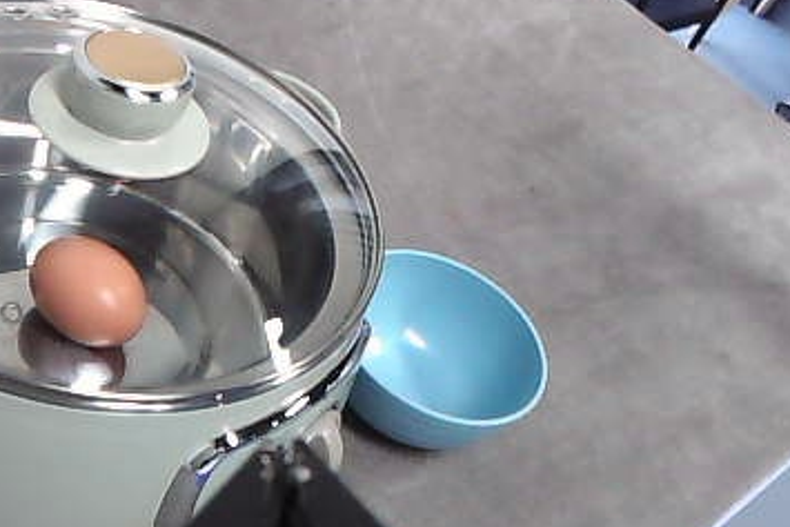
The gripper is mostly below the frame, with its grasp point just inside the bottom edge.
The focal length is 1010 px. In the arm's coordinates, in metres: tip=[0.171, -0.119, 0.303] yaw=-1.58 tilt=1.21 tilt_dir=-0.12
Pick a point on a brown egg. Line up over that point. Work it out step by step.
Brown egg: pixel (87, 292)
Where the gripper would land: below the image
Error right in the image ~ -0.028 m
Error up in the image ~ 0.243 m
Image right, in the arm's axes = (cos(yaw), sin(yaw)) = (cos(-1.58), sin(-1.58)) = (-0.009, -1.000)
Image up, in the arm's axes = (-sin(yaw), cos(yaw)) = (1.000, -0.009)
Move = error right * image right + error up * image up = -0.028 * (-0.009, -1.000) + 0.243 * (1.000, -0.009) = (0.243, 0.026) m
Goal = tip + move = (0.171, -0.119) + (0.243, 0.026) = (0.414, -0.093) m
Distance to move = sqrt(0.243**2 + 0.026**2) = 0.244 m
Already lined up (within 0.02 m)? 0.244 >= 0.02, so no
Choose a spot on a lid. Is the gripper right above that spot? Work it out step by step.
Lid: pixel (290, 214)
Where the gripper would land: below the image
Error right in the image ~ 0.055 m
Error up in the image ~ 0.297 m
Image right, in the arm's axes = (cos(yaw), sin(yaw)) = (cos(-1.58), sin(-1.58)) = (-0.009, -1.000)
Image up, in the arm's axes = (-sin(yaw), cos(yaw)) = (1.000, -0.009)
Move = error right * image right + error up * image up = 0.055 * (-0.009, -1.000) + 0.297 * (1.000, -0.009) = (0.297, -0.058) m
Goal = tip + move = (0.171, -0.119) + (0.297, -0.058) = (0.468, -0.177) m
Distance to move = sqrt(0.297**2 + (-0.058)**2) = 0.303 m
Lined up (within 0.02 m)? 0.303 >= 0.02, so no
